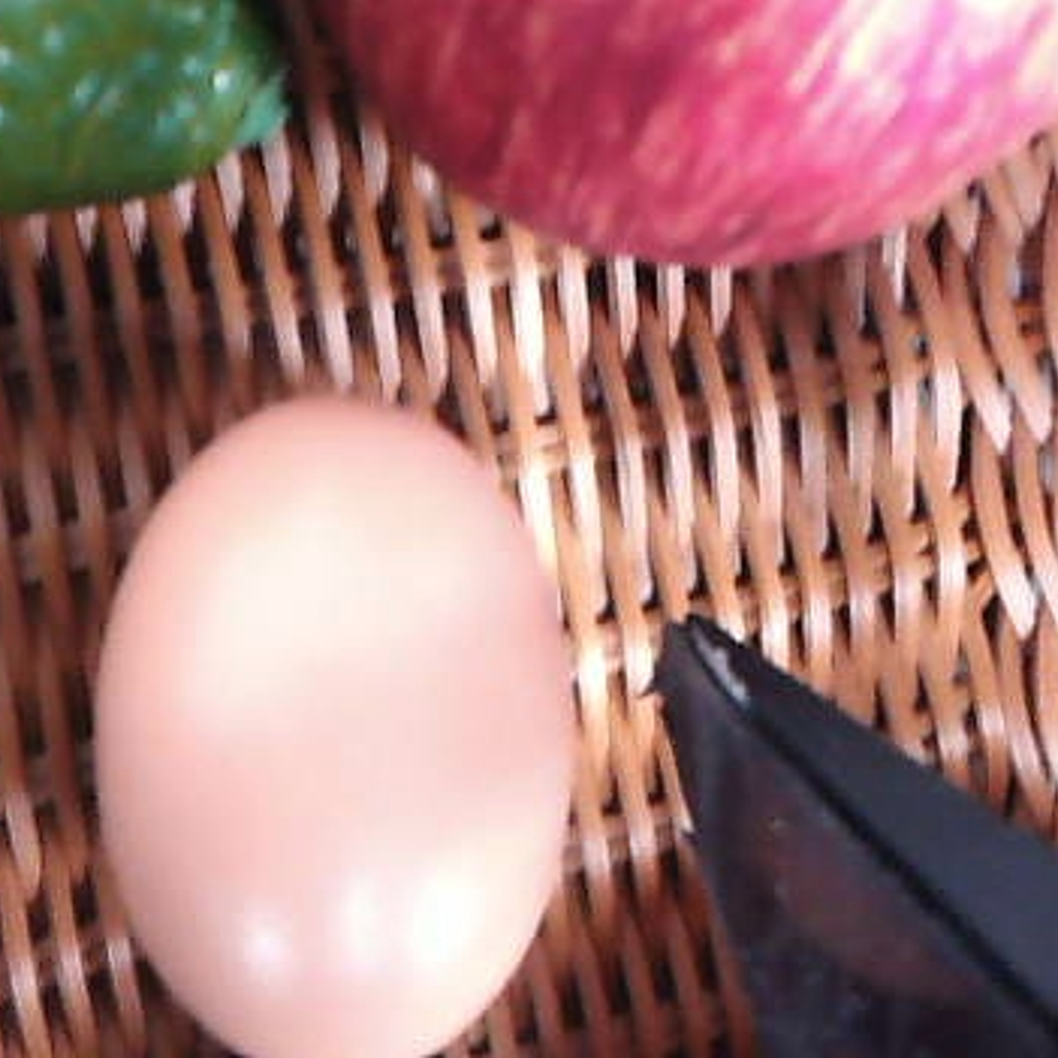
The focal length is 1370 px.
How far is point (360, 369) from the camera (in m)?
0.148
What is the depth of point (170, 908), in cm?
11.4
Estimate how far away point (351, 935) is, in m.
0.110
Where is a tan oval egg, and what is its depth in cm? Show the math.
Location: (336, 709)
Edges: (97, 727), (571, 727)
Size in the image = 571 - 97 = 474 px
Real size ~ 4.1 cm
Distance = focal length * real size / size in the image = 1370 * 4.1 / 474 = 11.9 cm
